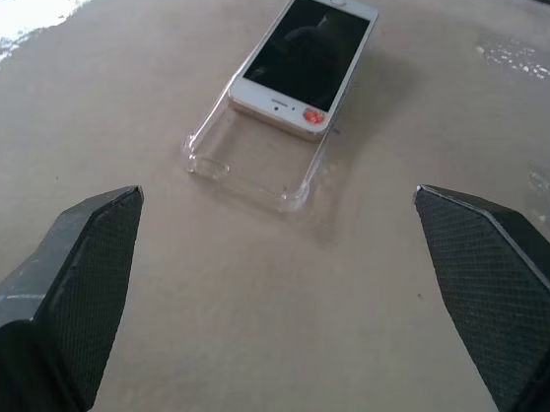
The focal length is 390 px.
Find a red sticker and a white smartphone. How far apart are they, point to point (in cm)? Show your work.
Red sticker: at (314, 116), depth ~ 19.1 cm
White smartphone: at (290, 84), depth ~ 19.9 cm
Difference in the image plane ~ 2.1 cm
Depth difference = 19.9 - 19.1 = 0.8 cm
Total distance = sqrt(difference in the image plane**2 + depth difference**2) = sqrt(2.1**2 + 0.8**2) = 2.2 cm
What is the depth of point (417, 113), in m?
0.21
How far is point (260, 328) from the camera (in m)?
0.14
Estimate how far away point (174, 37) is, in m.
0.23
